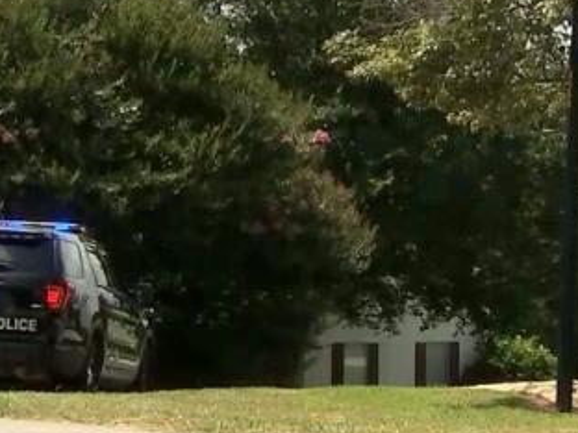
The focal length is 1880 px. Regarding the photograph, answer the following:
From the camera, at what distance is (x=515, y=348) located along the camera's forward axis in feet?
138

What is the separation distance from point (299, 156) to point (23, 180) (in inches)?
209

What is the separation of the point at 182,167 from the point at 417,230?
11.5m

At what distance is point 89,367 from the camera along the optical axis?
17822mm

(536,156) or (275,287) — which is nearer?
(275,287)

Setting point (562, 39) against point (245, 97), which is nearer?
point (562, 39)

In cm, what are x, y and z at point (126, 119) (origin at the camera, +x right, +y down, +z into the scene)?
(-231, -139, 2703)

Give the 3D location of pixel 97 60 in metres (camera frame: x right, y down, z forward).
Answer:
(-2.78, -2.26, 27.48)

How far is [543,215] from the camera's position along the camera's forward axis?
38944 mm

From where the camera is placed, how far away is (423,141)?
121ft

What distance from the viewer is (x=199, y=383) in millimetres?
28743

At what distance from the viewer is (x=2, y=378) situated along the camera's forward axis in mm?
17213

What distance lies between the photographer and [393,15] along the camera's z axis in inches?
1106

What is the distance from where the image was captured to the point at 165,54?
1124 inches

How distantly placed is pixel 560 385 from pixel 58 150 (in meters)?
9.74

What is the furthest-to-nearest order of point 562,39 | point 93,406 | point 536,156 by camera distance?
point 536,156 > point 562,39 > point 93,406

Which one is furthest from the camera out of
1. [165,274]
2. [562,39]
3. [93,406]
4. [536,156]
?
[536,156]

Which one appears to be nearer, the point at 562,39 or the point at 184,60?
the point at 562,39

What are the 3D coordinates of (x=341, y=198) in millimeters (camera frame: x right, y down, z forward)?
(835, -277, 29730)

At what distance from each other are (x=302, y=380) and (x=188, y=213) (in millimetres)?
7661

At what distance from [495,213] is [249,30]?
255 inches

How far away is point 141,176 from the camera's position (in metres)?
26.5

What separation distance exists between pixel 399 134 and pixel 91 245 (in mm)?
18586
